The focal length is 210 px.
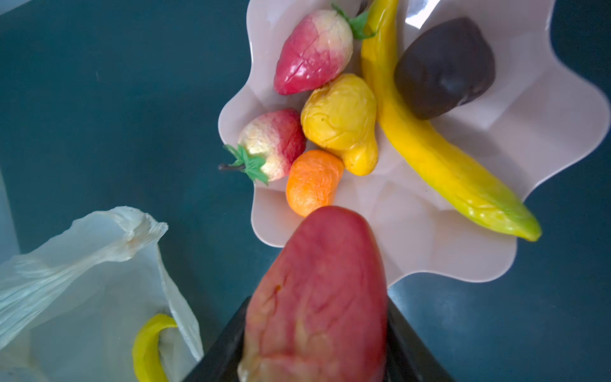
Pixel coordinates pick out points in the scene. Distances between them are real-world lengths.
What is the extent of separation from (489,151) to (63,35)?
0.590 metres

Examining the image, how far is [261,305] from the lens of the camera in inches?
2.80

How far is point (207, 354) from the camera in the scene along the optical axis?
6.1 cm

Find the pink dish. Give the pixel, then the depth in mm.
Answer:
[430,237], 180 mm

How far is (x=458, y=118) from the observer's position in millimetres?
178

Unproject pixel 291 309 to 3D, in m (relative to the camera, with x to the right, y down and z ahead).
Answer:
(-0.007, 0.037, 0.067)

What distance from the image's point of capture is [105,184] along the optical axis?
356 millimetres

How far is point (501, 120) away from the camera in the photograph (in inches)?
6.19

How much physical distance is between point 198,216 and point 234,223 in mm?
59

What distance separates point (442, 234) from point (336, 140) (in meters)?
0.112

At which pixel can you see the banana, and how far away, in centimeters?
[430, 148], 15.9 centimeters

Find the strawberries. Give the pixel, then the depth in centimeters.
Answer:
(314, 53), 15.4 centimeters

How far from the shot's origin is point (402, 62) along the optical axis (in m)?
0.148

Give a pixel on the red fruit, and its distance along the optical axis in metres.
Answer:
(317, 298), 0.068 metres

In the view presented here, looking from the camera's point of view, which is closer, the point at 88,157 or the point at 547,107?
the point at 547,107

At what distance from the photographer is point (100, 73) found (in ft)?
1.064

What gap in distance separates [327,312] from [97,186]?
1.563 ft

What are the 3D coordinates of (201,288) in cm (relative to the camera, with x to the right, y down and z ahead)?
(-16.6, 14.7, 32.2)

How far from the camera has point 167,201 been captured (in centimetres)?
31.8

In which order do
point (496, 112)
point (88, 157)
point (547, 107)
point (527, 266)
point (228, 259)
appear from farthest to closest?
point (88, 157)
point (228, 259)
point (527, 266)
point (496, 112)
point (547, 107)

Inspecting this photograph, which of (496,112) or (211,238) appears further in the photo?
(211,238)
